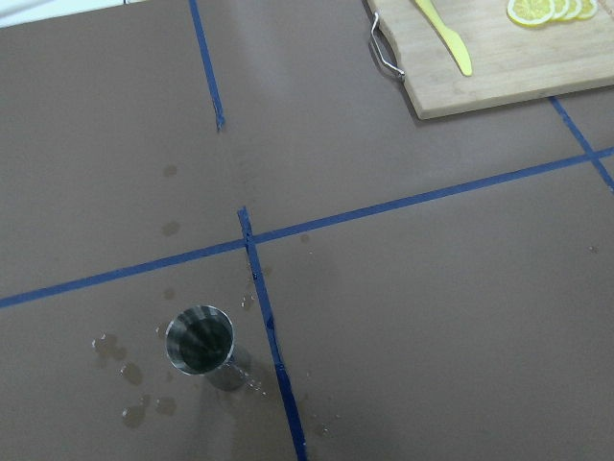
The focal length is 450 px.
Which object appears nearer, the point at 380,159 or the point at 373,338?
the point at 373,338

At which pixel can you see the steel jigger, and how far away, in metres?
(201, 340), 0.340 metres

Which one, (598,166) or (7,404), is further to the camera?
(598,166)

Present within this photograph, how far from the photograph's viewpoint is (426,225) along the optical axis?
1.549 ft

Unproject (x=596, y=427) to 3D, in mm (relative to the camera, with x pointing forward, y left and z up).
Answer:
(385, -251, -169)

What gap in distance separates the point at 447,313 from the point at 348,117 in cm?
25.5

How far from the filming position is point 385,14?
586 millimetres

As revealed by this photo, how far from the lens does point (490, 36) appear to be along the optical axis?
56.8cm

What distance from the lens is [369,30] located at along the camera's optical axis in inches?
23.58

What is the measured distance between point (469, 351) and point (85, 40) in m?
0.605

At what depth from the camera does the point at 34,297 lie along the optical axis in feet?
1.446

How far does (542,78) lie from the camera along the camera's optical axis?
537 mm

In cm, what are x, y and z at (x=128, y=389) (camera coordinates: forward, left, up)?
(40.2, 16.2, -14.1)

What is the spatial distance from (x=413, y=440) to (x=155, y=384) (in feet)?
0.766

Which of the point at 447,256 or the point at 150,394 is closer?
the point at 150,394

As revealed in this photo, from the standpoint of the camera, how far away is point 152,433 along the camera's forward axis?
1.269 ft

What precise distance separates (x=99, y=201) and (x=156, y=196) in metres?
0.062

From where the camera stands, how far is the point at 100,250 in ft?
1.517
